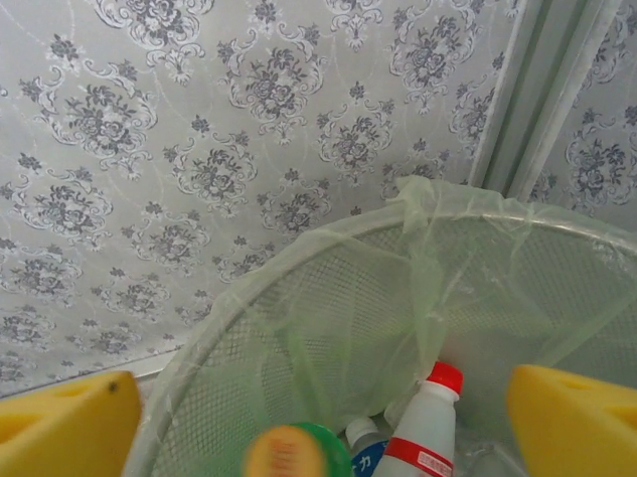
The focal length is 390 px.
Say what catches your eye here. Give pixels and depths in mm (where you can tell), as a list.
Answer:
- bin (299, 270): 182 mm
- red-capped white bottle (424, 431): 267 mm
- blurred green bottle (299, 455)

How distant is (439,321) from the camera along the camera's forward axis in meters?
0.24

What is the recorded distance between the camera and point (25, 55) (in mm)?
217

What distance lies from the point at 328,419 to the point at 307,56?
0.28m

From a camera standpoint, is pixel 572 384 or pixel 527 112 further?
pixel 527 112

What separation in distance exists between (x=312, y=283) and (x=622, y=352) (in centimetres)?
16.5

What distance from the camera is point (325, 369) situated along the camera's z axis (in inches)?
10.16

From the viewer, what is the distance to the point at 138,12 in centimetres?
21.6

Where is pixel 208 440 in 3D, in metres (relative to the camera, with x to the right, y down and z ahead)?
(-0.046, 0.084, 0.162)

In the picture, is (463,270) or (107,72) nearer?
(463,270)

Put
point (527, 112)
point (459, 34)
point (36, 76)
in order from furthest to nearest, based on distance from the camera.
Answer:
point (527, 112), point (459, 34), point (36, 76)

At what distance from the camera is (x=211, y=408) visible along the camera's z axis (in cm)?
16.2

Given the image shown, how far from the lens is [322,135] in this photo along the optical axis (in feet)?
1.02

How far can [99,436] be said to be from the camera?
7.9cm

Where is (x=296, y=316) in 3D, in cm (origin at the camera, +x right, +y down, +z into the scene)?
(-1.1, 3.8, 19.3)

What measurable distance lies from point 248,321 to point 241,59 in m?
0.17

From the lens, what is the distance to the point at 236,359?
0.17 metres

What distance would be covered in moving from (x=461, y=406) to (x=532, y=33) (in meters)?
0.29
